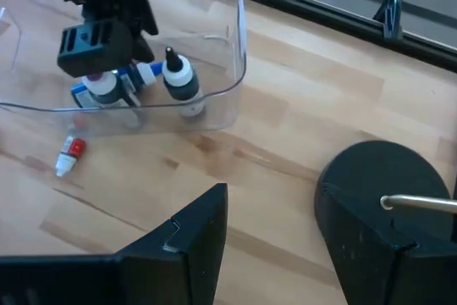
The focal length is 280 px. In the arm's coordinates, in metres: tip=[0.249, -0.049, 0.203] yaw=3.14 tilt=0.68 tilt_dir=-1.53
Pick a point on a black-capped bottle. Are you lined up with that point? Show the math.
Black-capped bottle: at (179, 78)
Where the gripper would land if lowered vertically: (268, 227)
Offset right in the picture ≈ -0.095 m
Offset up in the picture ≈ 0.149 m
Picture right, in the arm's axes = (cos(yaw), sin(yaw)) = (cos(3.14), sin(3.14)) = (-1.000, 0.002)
Picture up, in the arm's axes = (-sin(yaw), cos(yaw)) = (-0.002, -1.000)
Move = offset right * picture right + offset up * picture up = -0.095 * (-1.000, 0.002) + 0.149 * (-0.002, -1.000) = (0.095, -0.149) m
Target = tip + move = (0.249, -0.049) + (0.095, -0.149) = (0.344, -0.198) m
Distance to move = sqrt(0.095^2 + (-0.149)^2) = 0.177 m
Lined up (within 0.02 m)? 0.177 >= 0.02, so no
